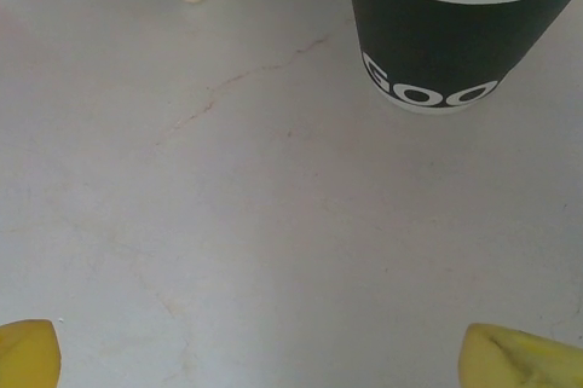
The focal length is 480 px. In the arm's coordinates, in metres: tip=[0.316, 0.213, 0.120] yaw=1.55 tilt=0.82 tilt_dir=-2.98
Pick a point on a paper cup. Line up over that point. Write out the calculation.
Paper cup: at (449, 21)
Spot straight below the gripper: (308, 344)
Offset right in the picture ~ 0.051 m
Offset up in the picture ~ 0.086 m
Picture right, in the arm's axes = (cos(yaw), sin(yaw)) = (cos(1.55), sin(1.55)) = (0.021, 1.000)
Picture up, in the arm's axes = (-sin(yaw), cos(yaw)) = (-1.000, 0.021)
Move = offset right * picture right + offset up * picture up = 0.051 * (0.021, 1.000) + 0.086 * (-1.000, 0.021) = (-0.085, 0.053) m
Goal = tip + move = (0.316, 0.213) + (-0.085, 0.053) = (0.231, 0.266) m
Length of the move = sqrt((-0.085)**2 + 0.053**2) = 0.100 m
Lined up already (within 0.02 m)? 0.100 >= 0.02, so no
